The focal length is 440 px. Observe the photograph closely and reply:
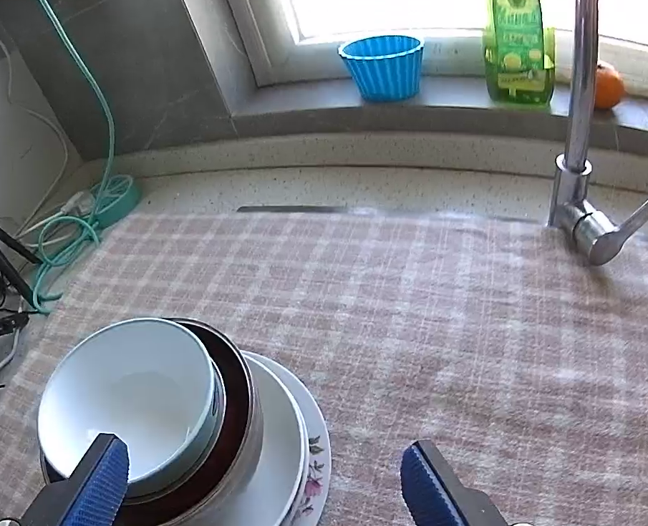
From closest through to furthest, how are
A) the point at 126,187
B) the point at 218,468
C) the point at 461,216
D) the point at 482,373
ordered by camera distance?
the point at 218,468 → the point at 482,373 → the point at 461,216 → the point at 126,187

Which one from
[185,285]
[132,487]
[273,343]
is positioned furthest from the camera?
[185,285]

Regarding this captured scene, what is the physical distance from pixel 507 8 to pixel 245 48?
1.338ft

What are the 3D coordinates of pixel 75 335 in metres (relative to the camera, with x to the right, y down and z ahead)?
(-0.278, 0.076, 0.435)

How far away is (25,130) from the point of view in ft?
2.064

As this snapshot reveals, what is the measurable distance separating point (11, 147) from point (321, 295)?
612 millimetres

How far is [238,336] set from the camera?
385 mm

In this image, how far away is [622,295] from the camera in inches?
13.29

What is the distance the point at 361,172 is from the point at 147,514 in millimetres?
507

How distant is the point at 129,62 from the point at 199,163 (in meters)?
0.204

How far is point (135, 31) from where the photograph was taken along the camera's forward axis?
0.538m

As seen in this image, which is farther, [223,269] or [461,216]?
[461,216]

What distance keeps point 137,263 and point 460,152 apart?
429 mm

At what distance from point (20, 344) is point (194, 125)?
41.8cm

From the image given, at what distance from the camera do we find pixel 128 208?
2.168 ft

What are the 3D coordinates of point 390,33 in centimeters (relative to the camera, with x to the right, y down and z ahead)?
(11.0, -35.1, 60.5)

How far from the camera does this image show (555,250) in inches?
15.50

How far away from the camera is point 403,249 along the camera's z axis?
43.0cm

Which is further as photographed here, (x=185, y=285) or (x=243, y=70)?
(x=243, y=70)

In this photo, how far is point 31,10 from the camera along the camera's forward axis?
518 mm

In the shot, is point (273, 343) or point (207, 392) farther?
point (273, 343)

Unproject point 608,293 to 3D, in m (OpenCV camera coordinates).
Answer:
(0.261, 0.017, 0.341)

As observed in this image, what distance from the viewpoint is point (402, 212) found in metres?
0.520
